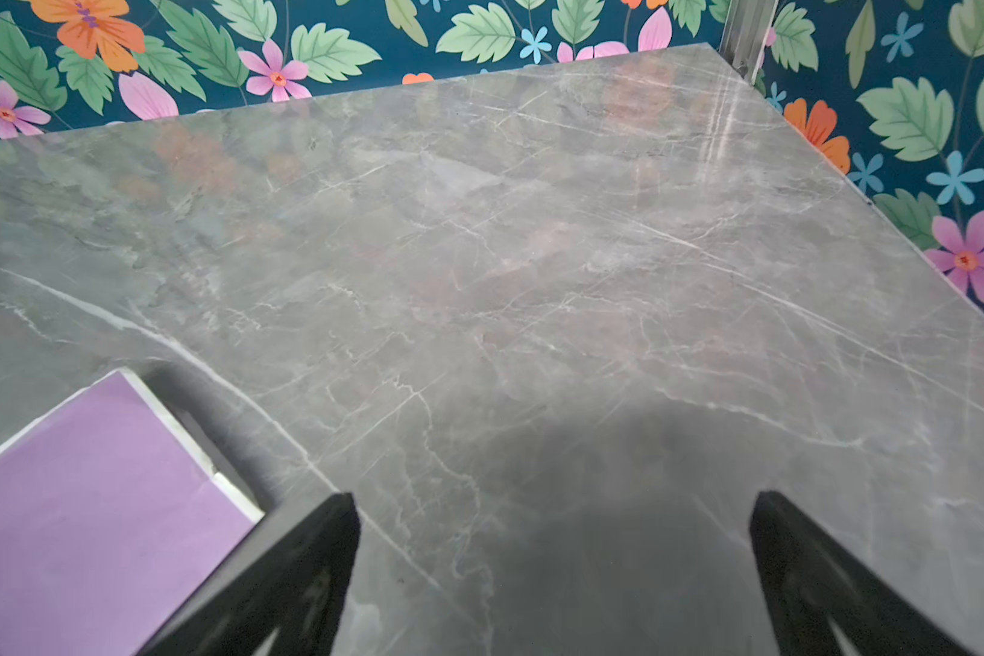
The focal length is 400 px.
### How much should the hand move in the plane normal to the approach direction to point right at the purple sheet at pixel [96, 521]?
18.3 centimetres to the left; 6.7 centimetres down

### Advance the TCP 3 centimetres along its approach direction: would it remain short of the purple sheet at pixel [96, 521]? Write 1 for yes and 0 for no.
1

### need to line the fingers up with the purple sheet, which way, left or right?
left

